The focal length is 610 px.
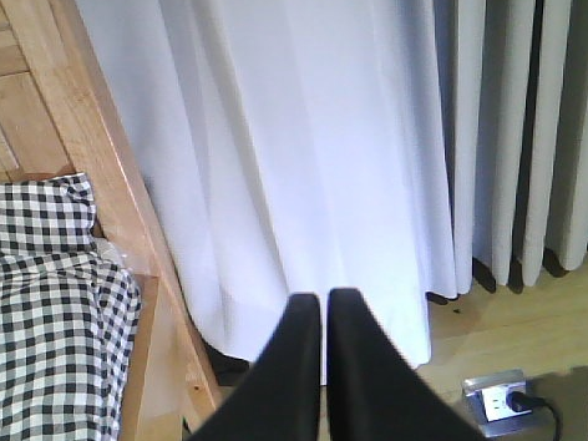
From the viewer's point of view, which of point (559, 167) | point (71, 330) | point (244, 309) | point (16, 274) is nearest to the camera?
point (71, 330)

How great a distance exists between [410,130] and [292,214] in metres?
0.269

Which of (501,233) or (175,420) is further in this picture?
(501,233)

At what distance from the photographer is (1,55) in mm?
738

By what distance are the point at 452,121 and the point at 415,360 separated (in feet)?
1.488

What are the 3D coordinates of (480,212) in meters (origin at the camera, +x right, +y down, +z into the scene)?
(0.385, -0.017, 1.264)

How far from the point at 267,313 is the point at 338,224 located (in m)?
0.190

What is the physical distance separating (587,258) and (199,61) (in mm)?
1009

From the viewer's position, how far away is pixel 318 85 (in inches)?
35.26

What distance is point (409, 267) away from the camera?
106.4 centimetres

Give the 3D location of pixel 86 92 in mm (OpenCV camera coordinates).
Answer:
(-254, -158, 765)

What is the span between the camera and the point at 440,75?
104.3cm

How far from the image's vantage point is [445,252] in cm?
125.2

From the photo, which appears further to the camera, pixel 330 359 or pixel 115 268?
pixel 115 268

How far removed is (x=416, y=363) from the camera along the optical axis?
118.2 centimetres

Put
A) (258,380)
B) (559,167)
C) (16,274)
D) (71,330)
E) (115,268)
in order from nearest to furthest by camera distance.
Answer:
1. (258,380)
2. (71,330)
3. (16,274)
4. (115,268)
5. (559,167)

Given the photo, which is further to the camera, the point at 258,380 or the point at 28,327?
the point at 28,327

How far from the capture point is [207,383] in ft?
3.686

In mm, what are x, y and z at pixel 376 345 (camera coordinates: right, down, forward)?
(13, 19, 96)

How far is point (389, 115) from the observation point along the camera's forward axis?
921 mm

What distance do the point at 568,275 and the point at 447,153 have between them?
1.547ft

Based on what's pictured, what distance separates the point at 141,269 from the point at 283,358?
0.877 metres

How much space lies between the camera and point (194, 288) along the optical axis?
3.361 feet
